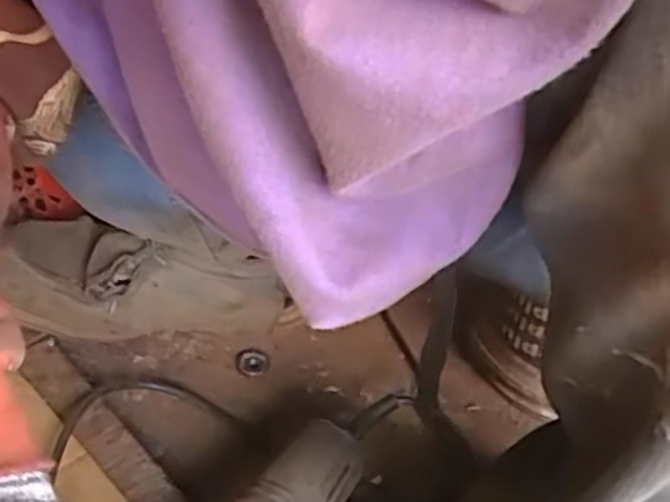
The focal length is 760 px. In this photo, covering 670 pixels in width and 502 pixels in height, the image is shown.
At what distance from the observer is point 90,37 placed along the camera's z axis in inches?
11.10

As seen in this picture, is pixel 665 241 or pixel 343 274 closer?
pixel 665 241

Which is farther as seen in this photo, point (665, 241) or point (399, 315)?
point (399, 315)

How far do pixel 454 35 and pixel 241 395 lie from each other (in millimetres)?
505

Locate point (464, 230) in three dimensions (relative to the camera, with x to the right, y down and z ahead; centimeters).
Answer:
(3.8, -0.6, 22.6)

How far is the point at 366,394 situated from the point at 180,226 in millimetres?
211

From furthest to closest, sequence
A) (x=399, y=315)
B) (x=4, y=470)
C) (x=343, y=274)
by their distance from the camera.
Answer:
(x=399, y=315) > (x=4, y=470) > (x=343, y=274)

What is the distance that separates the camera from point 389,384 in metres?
0.652

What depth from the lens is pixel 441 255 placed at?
0.228 m

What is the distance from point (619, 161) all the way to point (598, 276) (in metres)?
0.045

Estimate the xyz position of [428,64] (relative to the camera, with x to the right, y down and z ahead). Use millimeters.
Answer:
(20, -39, 162)

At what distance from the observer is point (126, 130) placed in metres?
0.292

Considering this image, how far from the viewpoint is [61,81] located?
39.5cm

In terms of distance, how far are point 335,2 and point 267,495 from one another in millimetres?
354

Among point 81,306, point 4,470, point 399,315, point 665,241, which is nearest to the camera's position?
point 665,241

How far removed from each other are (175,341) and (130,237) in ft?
0.353

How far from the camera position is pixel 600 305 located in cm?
20.2

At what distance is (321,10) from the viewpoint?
16.2 cm

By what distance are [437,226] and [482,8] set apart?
7.7 centimetres

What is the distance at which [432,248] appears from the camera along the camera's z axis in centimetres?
22.8

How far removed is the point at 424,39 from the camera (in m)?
0.163

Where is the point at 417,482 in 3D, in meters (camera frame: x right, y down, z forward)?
(0.062, 0.173, 0.574)

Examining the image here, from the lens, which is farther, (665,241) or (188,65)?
(188,65)
